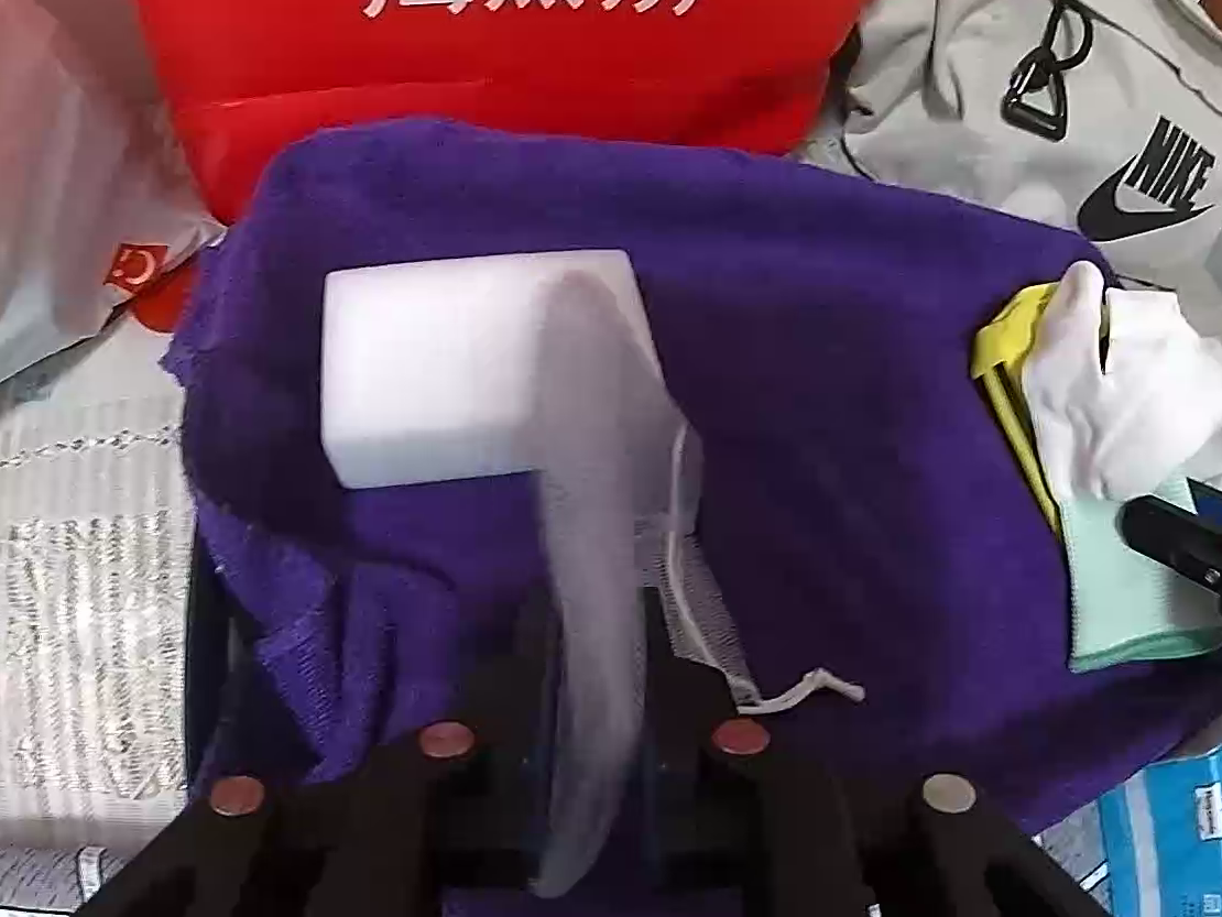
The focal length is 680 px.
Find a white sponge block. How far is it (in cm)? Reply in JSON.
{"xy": [431, 349], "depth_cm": 15.3}
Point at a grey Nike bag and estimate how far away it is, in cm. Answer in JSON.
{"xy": [1029, 71], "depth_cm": 19.9}
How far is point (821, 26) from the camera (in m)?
0.183
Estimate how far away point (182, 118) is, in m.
0.167
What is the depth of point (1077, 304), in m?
0.174
